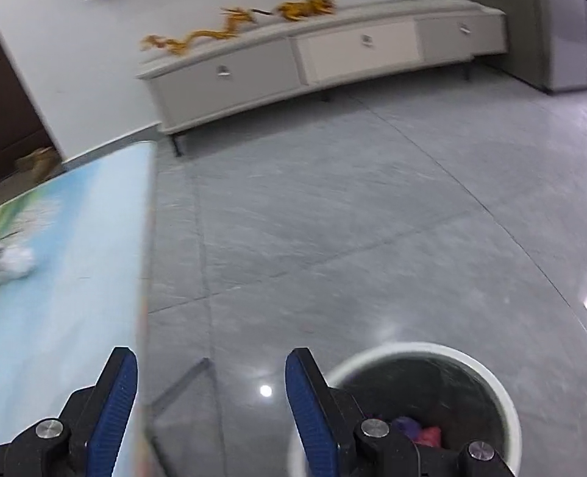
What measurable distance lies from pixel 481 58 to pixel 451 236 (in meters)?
1.53

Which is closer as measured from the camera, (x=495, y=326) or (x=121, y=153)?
(x=121, y=153)

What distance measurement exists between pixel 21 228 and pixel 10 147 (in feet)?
7.77

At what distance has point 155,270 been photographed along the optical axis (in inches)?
39.52

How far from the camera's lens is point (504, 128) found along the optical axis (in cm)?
129.4

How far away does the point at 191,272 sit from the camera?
979 millimetres

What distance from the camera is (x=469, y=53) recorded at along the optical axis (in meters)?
1.58

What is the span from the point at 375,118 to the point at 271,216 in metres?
0.71

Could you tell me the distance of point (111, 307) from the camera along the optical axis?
10.30 inches

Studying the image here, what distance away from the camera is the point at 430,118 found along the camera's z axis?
141.9 cm

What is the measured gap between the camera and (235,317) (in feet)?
2.74

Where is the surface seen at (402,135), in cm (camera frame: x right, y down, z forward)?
(42.4, -38.5, 134.4)

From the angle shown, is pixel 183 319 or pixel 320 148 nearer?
pixel 183 319

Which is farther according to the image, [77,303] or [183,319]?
[183,319]

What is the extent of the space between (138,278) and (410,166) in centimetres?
107.1

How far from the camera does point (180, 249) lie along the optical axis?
106.1 cm

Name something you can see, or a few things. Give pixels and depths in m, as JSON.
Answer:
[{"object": "bin", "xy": [424, 414], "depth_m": 0.457}]

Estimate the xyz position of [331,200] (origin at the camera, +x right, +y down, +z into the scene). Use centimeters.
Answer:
(11.4, -11.3, 111.1)
